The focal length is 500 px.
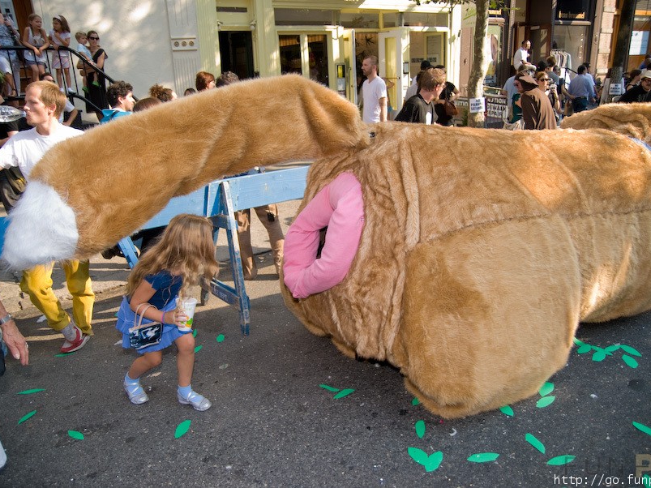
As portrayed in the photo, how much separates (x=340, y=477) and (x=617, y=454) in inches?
56.4

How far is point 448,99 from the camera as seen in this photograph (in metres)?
7.57

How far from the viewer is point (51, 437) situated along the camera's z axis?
3011 mm

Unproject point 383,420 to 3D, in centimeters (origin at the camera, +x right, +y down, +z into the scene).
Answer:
(34, 104, 296)

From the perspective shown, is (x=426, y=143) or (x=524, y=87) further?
(x=524, y=87)

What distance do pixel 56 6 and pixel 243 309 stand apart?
28.4 feet

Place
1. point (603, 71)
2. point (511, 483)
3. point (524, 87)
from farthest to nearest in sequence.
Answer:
point (603, 71) > point (524, 87) > point (511, 483)

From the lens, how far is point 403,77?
591 inches

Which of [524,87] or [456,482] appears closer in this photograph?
[456,482]

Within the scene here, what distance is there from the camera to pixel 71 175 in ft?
6.49

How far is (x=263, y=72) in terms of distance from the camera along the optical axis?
12598 mm

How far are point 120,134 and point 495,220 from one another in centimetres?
185

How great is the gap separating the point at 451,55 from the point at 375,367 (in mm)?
15329

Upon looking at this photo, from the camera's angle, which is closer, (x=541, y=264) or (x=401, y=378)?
(x=541, y=264)

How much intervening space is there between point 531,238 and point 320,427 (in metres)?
1.59

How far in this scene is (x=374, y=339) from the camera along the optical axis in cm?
274

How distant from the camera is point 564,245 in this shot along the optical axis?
274cm

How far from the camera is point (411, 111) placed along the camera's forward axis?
594 centimetres

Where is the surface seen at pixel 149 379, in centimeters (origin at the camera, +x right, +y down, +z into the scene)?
(-124, 96, 356)

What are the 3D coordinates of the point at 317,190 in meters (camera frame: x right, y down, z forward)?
(-0.05, -0.32, 2.99)

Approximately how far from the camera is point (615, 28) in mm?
20696

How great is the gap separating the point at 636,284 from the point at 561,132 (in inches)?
44.2

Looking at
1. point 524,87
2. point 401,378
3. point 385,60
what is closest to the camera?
point 401,378
